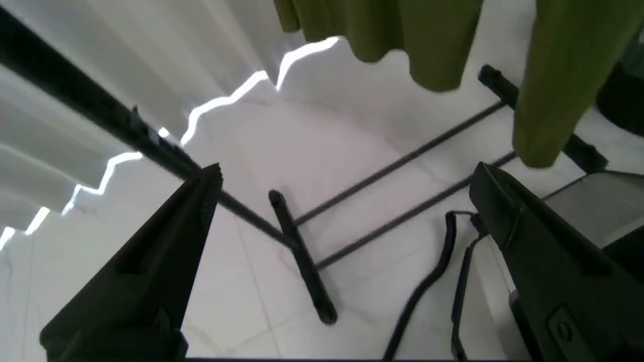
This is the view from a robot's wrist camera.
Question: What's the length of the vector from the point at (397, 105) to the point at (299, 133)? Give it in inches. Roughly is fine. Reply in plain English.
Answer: Best guess: 13 in.

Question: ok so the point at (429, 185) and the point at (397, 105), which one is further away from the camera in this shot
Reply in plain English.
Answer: I think the point at (397, 105).

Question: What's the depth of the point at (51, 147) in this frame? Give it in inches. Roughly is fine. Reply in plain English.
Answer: That's 43 in.

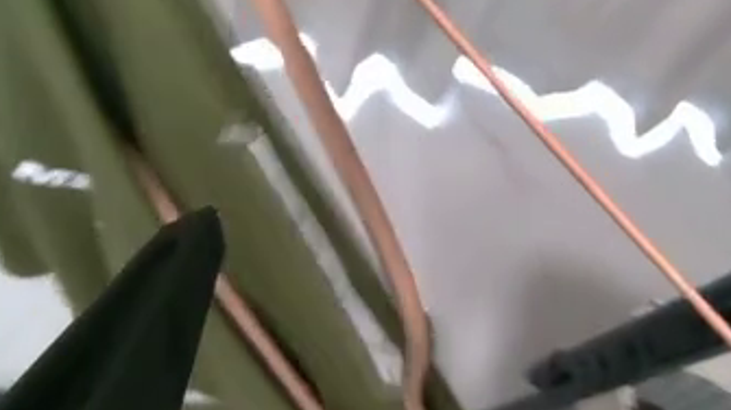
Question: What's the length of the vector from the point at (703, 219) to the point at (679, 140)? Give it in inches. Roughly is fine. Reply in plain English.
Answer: Best guess: 7 in.

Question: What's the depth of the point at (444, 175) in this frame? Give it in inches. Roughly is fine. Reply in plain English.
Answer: That's 49 in.

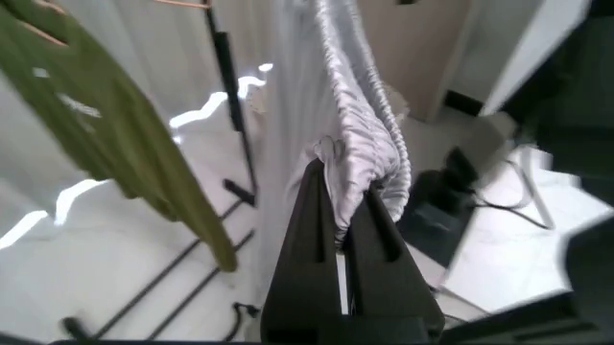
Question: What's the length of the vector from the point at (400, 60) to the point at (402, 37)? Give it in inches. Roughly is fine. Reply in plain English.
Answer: Best guess: 4 in.

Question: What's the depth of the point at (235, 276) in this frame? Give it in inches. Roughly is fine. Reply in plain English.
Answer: That's 44 in.

